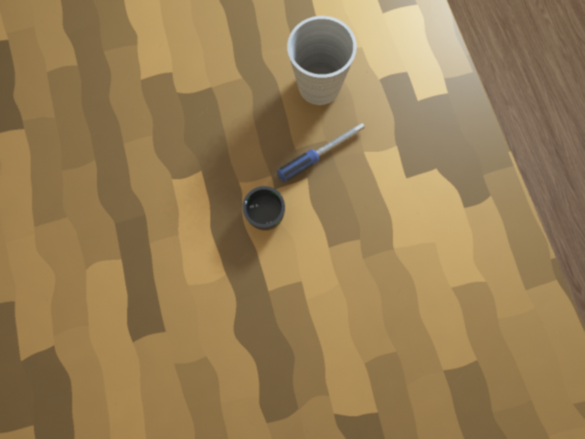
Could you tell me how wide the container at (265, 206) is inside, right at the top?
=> 3.7 centimeters
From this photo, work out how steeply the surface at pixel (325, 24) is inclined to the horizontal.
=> 82°
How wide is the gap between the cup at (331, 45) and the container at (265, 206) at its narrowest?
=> 10.9 centimeters
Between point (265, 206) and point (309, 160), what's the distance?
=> 6.7 centimeters
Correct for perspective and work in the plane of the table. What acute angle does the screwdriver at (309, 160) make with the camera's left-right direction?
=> 33°
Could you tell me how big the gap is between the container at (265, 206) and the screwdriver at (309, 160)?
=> 1.6 centimeters
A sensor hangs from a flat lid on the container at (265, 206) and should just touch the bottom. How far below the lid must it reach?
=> 1.9 centimeters
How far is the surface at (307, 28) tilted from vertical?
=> 8°
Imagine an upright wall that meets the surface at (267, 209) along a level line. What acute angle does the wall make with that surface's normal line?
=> 0°
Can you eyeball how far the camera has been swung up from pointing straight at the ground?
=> 14°
